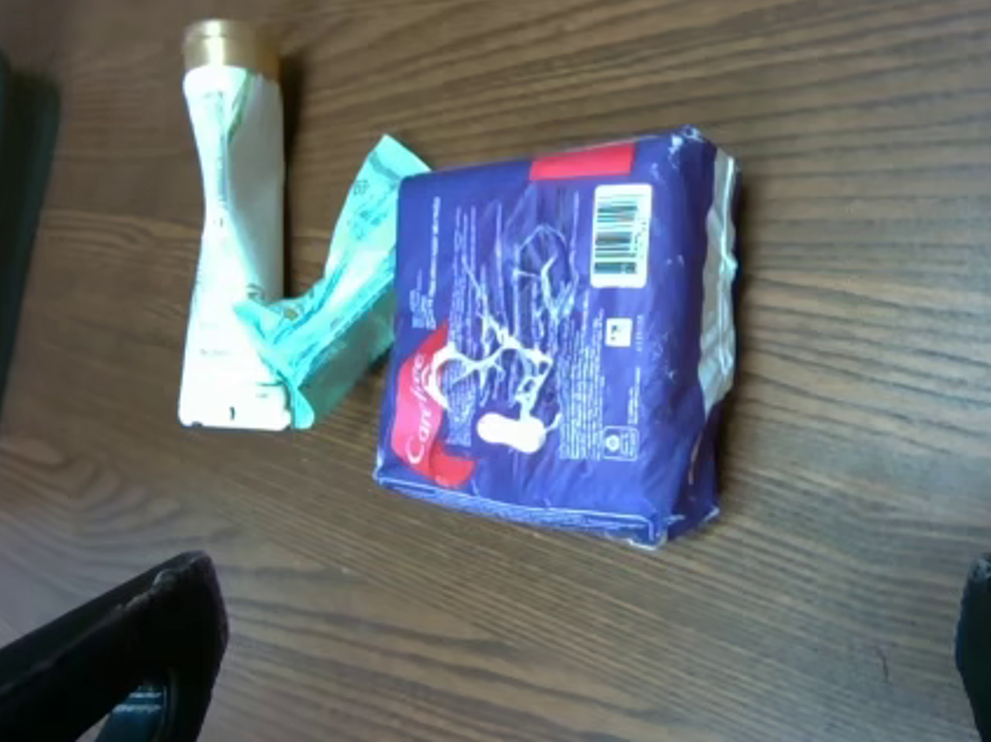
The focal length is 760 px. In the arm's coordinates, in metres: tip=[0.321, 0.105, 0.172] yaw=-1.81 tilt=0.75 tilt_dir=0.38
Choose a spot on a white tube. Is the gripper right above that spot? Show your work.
White tube: pixel (230, 85)
Going straight down, the gripper lands at: (846, 499)
Offset right in the image: about -0.286 m
Offset up in the image: about 0.195 m
Image right, in the arm's axes = (cos(yaw), sin(yaw)) = (cos(-1.81), sin(-1.81)) = (-0.237, -0.972)
Image up, in the arm's axes = (-sin(yaw), cos(yaw)) = (0.972, -0.237)
Move = offset right * image right + offset up * image up = -0.286 * (-0.237, -0.972) + 0.195 * (0.972, -0.237) = (0.257, 0.232) m
New position = tip + move = (0.321, 0.105) + (0.257, 0.232) = (0.578, 0.337) m
Distance to move = sqrt(0.257^2 + 0.232^2) = 0.346 m
Lined up (within 0.02 m)? 0.346 >= 0.02, so no
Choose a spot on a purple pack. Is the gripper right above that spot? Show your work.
Purple pack: pixel (558, 382)
Going straight down, the gripper lands at: (846, 499)
Offset right in the image: about -0.078 m
Offset up in the image: about 0.037 m
Image right, in the arm's axes = (cos(yaw), sin(yaw)) = (cos(-1.81), sin(-1.81)) = (-0.237, -0.972)
Image up, in the arm's axes = (-sin(yaw), cos(yaw)) = (0.972, -0.237)
Move = offset right * image right + offset up * image up = -0.078 * (-0.237, -0.972) + 0.037 * (0.972, -0.237) = (0.054, 0.067) m
New position = tip + move = (0.321, 0.105) + (0.054, 0.067) = (0.375, 0.172) m
Distance to move = sqrt(0.054^2 + 0.067^2) = 0.086 m
Lined up (within 0.02 m)? 0.086 >= 0.02, so no
